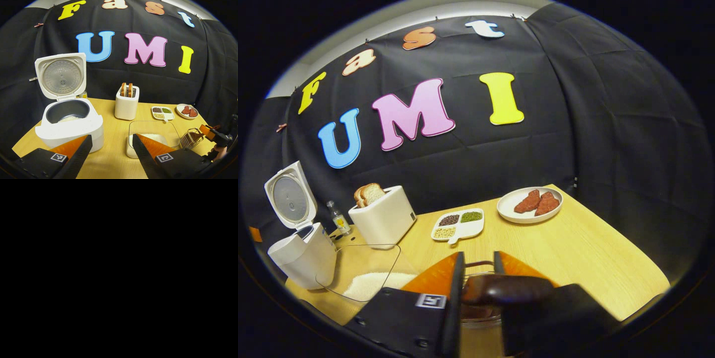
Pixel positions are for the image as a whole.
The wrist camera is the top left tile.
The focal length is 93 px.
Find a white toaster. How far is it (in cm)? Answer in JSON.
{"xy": [127, 106], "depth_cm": 46.5}
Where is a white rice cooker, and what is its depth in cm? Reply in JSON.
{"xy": [69, 129], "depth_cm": 21.5}
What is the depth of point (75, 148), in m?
0.094
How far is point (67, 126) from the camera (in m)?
0.222
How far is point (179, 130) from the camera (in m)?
0.385
